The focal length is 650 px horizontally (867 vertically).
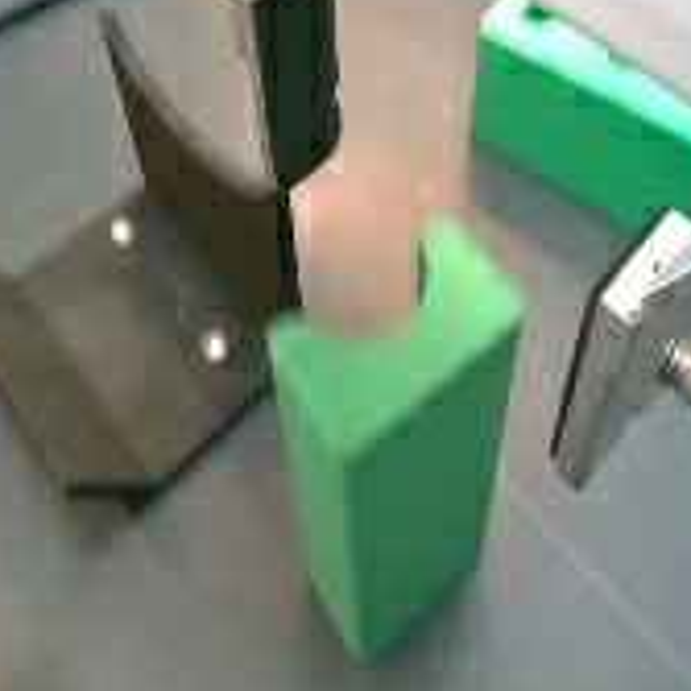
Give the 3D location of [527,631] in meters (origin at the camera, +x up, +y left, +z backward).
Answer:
(-0.077, -0.066, -0.223)

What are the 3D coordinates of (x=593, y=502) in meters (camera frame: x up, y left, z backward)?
(-0.047, -0.099, -0.247)

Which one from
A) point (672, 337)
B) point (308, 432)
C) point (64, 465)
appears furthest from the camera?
point (64, 465)

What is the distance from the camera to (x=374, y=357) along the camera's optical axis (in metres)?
0.16

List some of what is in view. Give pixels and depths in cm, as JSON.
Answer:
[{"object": "board", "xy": [643, 126], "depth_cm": 29.0}, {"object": "fixture", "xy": [113, 271], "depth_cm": 31.3}]

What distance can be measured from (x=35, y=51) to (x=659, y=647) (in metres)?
0.42

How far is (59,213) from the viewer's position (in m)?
0.34

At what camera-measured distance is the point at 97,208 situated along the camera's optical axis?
346mm

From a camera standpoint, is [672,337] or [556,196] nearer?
[672,337]

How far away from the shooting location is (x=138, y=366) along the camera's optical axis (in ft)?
0.93

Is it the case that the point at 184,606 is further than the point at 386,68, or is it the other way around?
the point at 386,68

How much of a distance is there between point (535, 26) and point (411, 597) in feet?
0.74

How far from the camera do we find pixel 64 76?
15.99 inches

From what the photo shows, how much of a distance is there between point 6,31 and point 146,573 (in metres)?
0.32

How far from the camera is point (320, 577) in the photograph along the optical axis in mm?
220

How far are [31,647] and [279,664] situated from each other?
8.9 cm

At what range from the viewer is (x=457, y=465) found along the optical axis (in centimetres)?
18.4

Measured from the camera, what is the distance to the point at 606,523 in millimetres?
243
